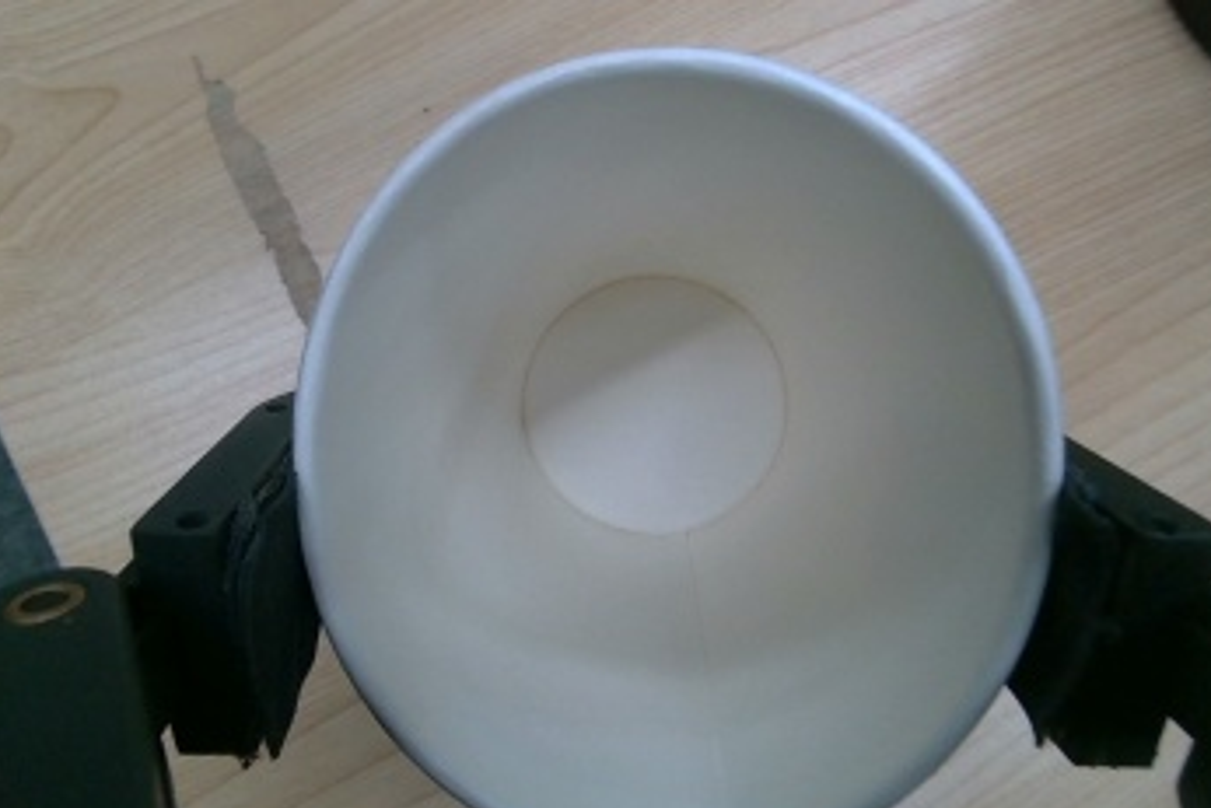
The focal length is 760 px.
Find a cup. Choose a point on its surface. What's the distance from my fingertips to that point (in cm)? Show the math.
Where the fingertips would meet: at (617, 433), depth ≈ 11.2 cm
Cup: at (684, 473), depth ≈ 14.1 cm
Ahead = object depth - fingertip depth = 14.1 - 11.2 = 2.9 cm
Right of the fingertips ≈ 1.5 cm
Down from the fingertips ≈ 0.8 cm
Straight-line distance = √(ahead² + right² + down²) = √(2.9² + 1.5² + 0.8²) = 3.4 cm
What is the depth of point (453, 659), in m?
0.09
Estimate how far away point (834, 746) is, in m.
0.08
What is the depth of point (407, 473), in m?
0.10
